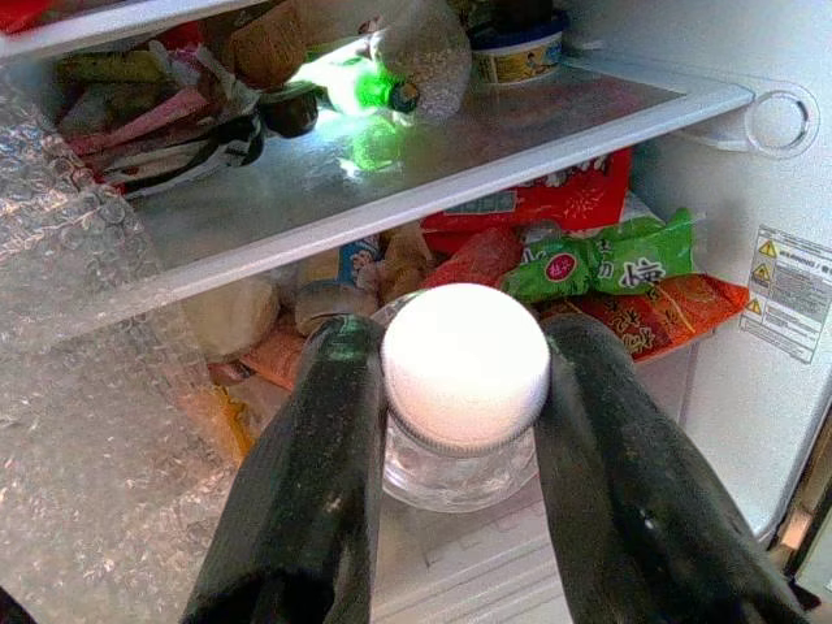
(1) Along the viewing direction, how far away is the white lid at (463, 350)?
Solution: 8.3 centimetres
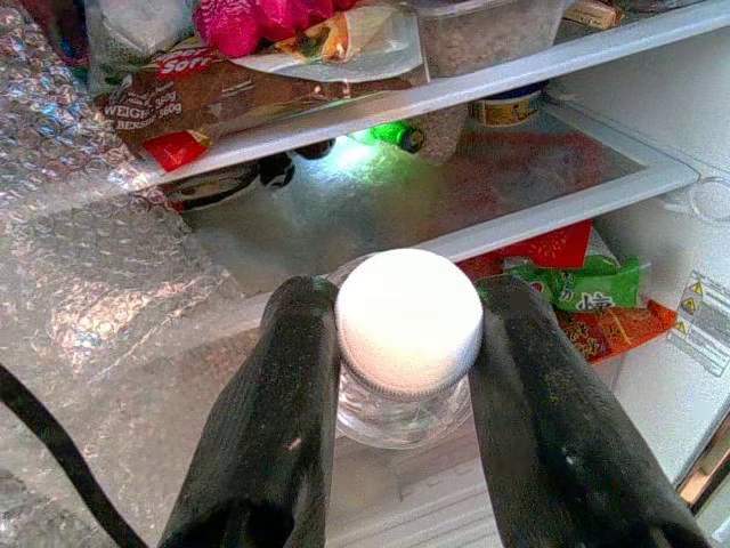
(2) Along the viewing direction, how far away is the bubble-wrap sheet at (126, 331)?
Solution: 26.2 centimetres
